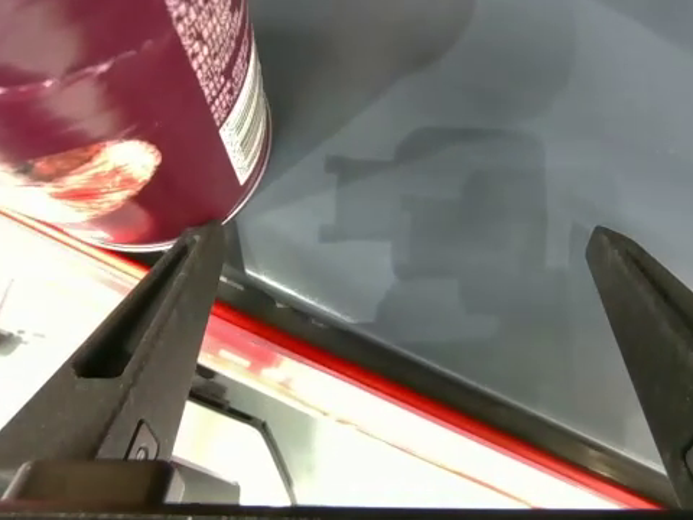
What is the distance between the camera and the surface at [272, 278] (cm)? 14.1
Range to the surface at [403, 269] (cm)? 13.9
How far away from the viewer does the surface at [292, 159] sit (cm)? 14.1
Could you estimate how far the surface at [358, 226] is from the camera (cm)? 14.0
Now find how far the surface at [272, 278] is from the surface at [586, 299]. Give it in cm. 9.6
